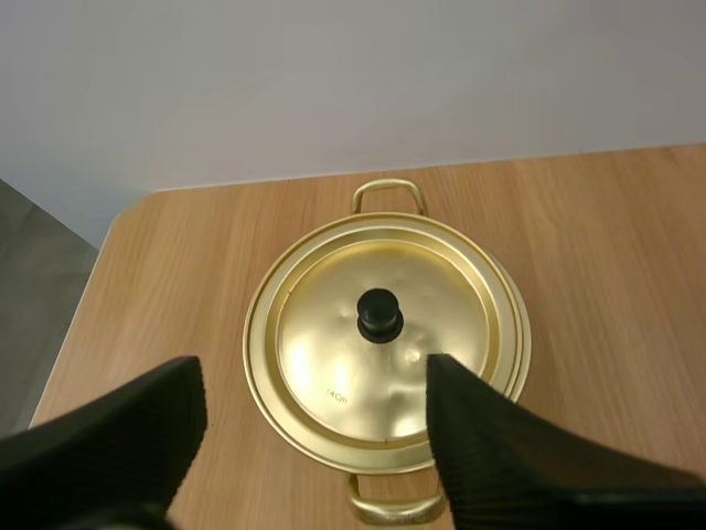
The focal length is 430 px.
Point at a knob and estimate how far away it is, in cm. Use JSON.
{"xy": [380, 315], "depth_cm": 24.3}
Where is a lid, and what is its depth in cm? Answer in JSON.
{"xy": [364, 364], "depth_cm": 24.9}
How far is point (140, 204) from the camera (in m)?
0.463
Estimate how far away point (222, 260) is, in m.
0.404
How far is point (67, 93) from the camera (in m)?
0.354
